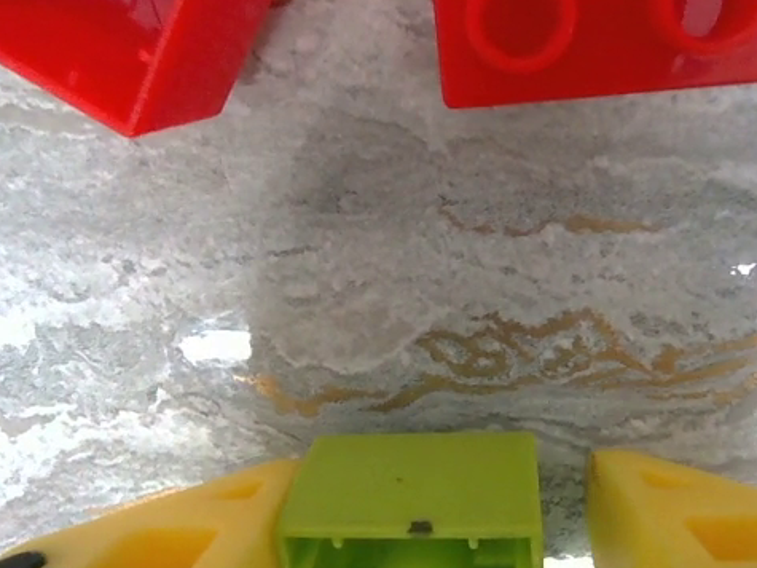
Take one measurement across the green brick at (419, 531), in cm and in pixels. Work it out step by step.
Real size ≈ 3.2 cm
Edge pixels: (278, 531), (541, 531)
Apparent size = 541 - 278 = 263 px
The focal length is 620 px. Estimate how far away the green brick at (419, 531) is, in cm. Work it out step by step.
Depth = focal length × real size / apparent size = 620 × 3.2 / 263 = 7.5 cm
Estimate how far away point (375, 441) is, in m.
0.089
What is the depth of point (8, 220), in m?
0.089
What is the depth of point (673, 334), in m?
0.085
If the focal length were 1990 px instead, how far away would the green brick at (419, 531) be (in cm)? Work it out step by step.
Depth = focal length × real size / apparent size = 1990 × 3.2 / 263 = 24.2 cm
